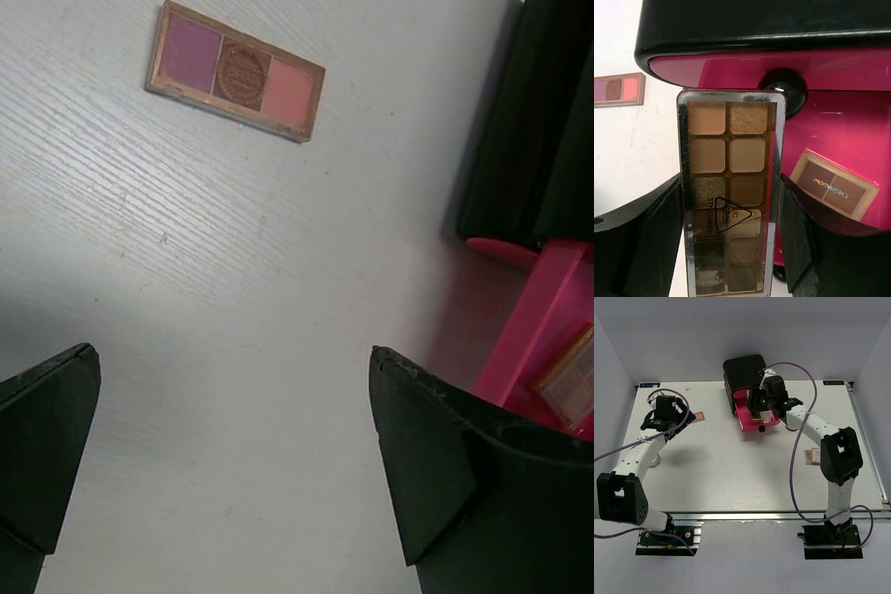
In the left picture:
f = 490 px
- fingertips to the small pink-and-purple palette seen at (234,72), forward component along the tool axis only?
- 200 millimetres
